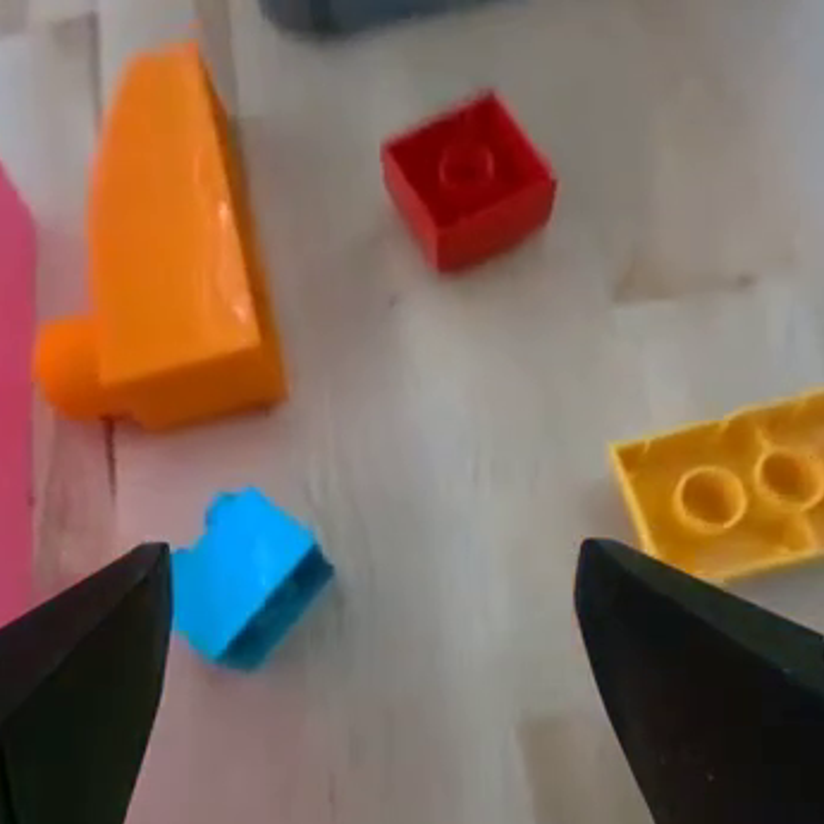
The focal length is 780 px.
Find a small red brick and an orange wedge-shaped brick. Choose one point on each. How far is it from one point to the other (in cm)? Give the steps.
Small red brick: at (469, 177), depth: about 18.8 cm
Orange wedge-shaped brick: at (173, 249), depth: about 18.2 cm
Difference across the image: about 7.3 cm
Depth difference = 18.8 - 18.2 = 0.6 cm
Straight-line distance = sqrt(difference across the image^2 + depth difference^2) = sqrt(7.3^2 + 0.6^2) = 7.3 cm
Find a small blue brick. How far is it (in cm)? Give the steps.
Position in the image: (249, 574)
Opposite edges: (190, 645), (290, 517)
Span in the image = sqrt((290 - 190)^2 + (645 - 517)^2) = 162 px
Physical span: about 3.2 cm
Depth = focal length * physical span / span in the image = 780 * 3.2 / 162 = 15.4 cm
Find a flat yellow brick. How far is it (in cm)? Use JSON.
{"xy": [803, 469], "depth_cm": 15.2}
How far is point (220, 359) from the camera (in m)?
0.17
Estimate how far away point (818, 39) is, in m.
0.20
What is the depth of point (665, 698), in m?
0.09
